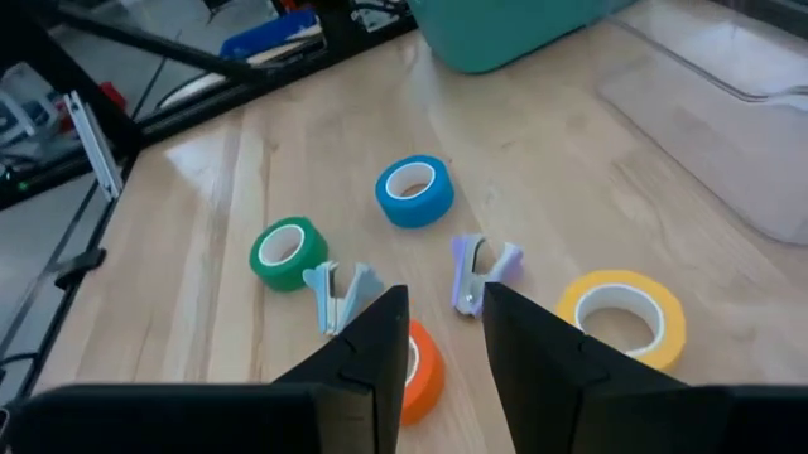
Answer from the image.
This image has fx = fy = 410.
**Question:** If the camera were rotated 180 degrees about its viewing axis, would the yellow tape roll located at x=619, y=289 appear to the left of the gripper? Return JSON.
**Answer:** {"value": "yes"}

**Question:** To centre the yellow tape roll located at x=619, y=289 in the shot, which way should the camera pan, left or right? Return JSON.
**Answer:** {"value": "right"}

